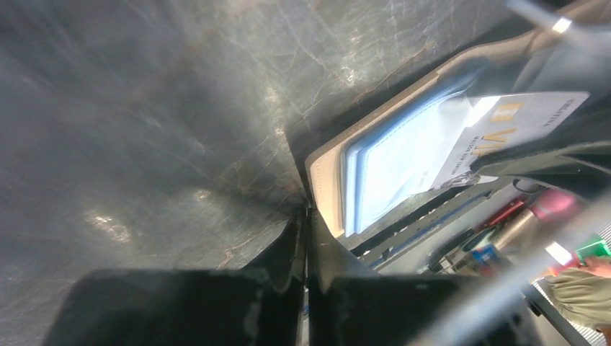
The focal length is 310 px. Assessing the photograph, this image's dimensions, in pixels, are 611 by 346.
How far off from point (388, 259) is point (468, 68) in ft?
0.915

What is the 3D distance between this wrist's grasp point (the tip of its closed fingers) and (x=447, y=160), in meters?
0.075

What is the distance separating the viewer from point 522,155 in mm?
149

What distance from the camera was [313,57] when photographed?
0.083 meters

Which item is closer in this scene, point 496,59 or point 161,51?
point 161,51

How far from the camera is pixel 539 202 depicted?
67.4 cm

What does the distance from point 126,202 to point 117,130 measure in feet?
0.086

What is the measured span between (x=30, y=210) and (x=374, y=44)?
9.8 cm

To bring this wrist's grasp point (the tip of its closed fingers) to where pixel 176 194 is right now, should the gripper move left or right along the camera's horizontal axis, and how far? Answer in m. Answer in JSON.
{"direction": "left", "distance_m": 0.039}

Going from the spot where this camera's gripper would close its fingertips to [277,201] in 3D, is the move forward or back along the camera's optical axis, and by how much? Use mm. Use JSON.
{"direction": "back", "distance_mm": 19}

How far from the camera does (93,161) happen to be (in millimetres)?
71

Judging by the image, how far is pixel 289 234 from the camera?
0.106 metres

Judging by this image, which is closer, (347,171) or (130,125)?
(130,125)

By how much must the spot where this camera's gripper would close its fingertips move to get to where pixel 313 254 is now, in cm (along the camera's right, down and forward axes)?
(0.3, 0.5, -6.0)

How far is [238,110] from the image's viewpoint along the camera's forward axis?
8.3 cm

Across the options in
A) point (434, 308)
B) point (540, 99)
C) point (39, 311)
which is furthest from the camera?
point (540, 99)

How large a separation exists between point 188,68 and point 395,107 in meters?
0.072

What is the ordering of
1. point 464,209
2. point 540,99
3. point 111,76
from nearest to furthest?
point 111,76 < point 540,99 < point 464,209

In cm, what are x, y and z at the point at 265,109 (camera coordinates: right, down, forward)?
(-1.3, -1.8, 8.8)

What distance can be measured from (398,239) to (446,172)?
0.160 m

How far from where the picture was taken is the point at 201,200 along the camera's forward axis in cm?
10.3

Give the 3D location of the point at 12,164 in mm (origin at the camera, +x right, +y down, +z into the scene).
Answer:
(-60, -2, 62)

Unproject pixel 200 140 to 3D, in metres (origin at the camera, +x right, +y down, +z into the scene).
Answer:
(-0.030, -0.009, 0.084)

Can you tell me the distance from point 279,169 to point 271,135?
1.9 cm

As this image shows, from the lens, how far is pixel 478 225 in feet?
1.935

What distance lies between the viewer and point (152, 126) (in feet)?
0.238
